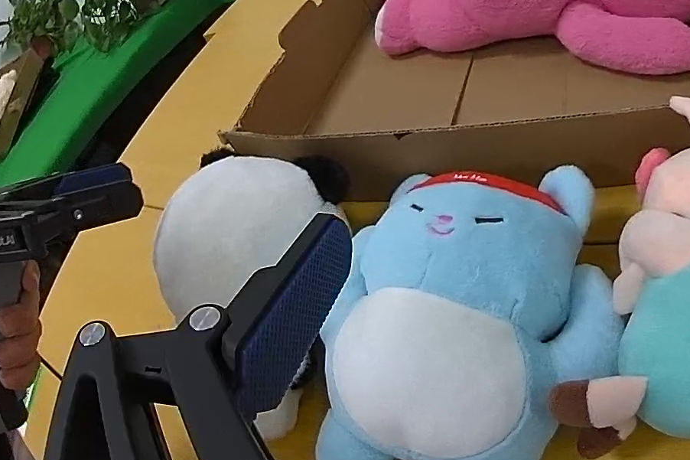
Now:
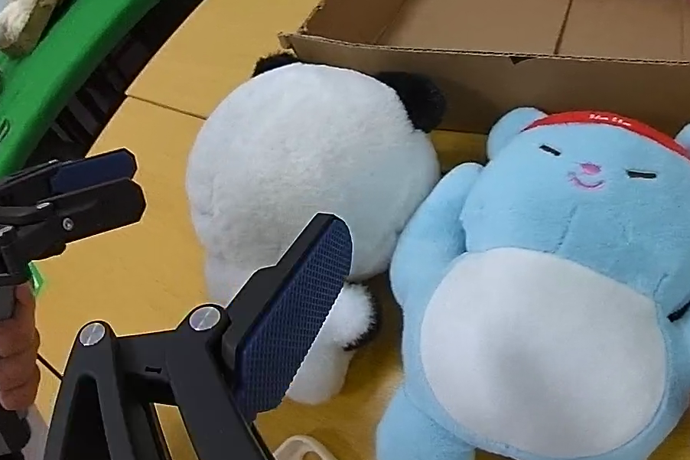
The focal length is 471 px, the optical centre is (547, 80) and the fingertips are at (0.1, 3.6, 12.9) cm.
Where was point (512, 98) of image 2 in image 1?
[408, 168]
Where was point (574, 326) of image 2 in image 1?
[438, 346]
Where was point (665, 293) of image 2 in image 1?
[520, 316]
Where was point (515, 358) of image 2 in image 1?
[397, 376]
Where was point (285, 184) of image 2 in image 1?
[222, 257]
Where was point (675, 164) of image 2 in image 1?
[523, 208]
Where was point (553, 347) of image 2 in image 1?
[423, 364]
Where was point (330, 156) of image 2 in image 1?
[252, 232]
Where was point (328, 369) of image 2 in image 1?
[280, 406]
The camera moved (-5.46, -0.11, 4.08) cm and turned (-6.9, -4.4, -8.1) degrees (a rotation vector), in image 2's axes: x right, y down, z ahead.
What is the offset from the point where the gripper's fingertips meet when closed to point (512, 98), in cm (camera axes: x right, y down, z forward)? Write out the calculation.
Same point in image 1: (408, 168)
Lens distortion: too large to triangulate
Depth by eye ≈ 26.9 cm
Right of the camera = (x - centre x) × depth / focal length = (512 - 547) × 26.9 / 471 = -2.0 cm
Down from the camera = (y - centre y) × depth / focal length = (98 - 80) × 26.9 / 471 = 1.0 cm
Offset = (right, down, depth) - fingertips = (-2.0, 1.0, 26.9) - (0.1, 3.6, 12.9) = (-2.1, -2.6, 14.0) cm
If I closed now, would that point be between the fingertips? no
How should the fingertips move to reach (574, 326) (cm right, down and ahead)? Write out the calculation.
Same point in image 1: (438, 346)
Lens distortion: too large to triangulate
Depth by eye ≈ 14.1 cm
Right of the camera ≈ 0.9 cm
Down from the camera ≈ 8.1 cm
Offset = (right, down, depth) - fingertips = (0.9, 8.1, 14.1) - (0.1, 3.6, 12.9) = (0.8, 4.5, 1.2) cm
If I closed now, would that point be between the fingertips? no
